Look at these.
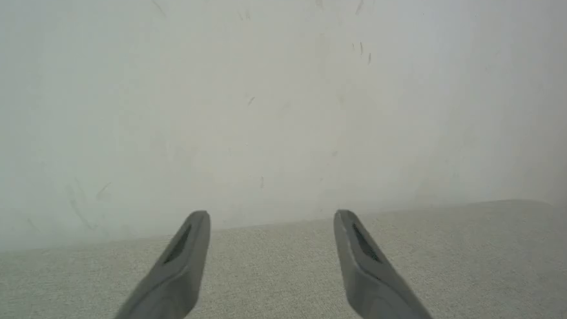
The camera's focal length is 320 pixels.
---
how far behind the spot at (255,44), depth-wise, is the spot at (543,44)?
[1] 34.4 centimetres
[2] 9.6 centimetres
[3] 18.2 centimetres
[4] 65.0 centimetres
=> 3
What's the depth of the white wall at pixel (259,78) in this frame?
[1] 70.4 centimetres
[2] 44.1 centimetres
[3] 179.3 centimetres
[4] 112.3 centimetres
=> 2
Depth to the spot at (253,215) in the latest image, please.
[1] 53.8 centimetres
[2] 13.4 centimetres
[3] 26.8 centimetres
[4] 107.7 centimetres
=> 1
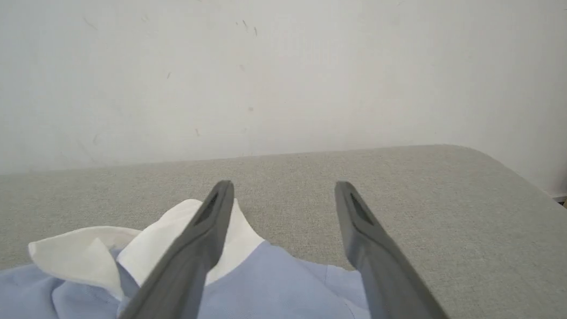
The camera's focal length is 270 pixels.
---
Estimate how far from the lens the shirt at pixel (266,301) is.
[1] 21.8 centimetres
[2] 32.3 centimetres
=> 1
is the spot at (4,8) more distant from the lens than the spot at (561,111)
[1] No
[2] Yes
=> 1
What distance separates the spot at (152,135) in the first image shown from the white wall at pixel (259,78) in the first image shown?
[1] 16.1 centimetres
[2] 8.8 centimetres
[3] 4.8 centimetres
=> 1
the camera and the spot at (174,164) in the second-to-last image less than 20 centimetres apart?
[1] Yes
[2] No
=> 2
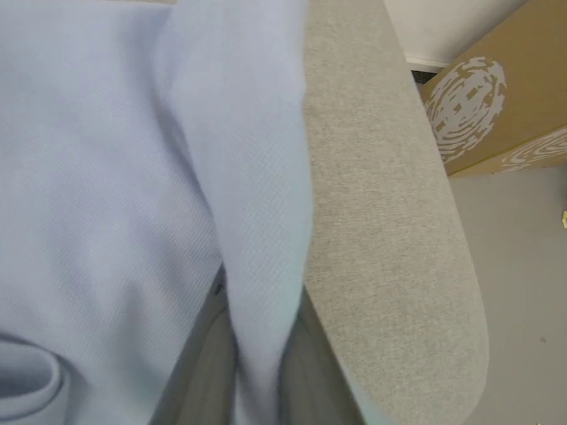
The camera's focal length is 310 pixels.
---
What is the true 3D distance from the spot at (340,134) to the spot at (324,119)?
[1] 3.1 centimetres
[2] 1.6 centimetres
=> 2
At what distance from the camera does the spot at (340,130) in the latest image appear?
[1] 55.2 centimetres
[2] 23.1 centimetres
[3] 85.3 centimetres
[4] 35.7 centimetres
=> 2
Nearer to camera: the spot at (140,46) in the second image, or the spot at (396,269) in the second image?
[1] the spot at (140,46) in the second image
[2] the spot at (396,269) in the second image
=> 2
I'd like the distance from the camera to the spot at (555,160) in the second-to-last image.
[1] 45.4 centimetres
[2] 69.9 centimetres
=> 2
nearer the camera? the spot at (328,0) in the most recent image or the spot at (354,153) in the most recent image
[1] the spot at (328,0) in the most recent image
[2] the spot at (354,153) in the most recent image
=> 2
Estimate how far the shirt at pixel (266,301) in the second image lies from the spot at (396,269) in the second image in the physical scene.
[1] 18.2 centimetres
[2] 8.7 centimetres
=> 1
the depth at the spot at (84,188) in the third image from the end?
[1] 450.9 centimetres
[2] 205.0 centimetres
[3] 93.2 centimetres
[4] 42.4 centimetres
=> 4
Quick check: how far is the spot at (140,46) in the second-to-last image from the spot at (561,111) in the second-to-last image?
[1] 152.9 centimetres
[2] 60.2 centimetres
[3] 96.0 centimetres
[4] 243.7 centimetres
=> 3
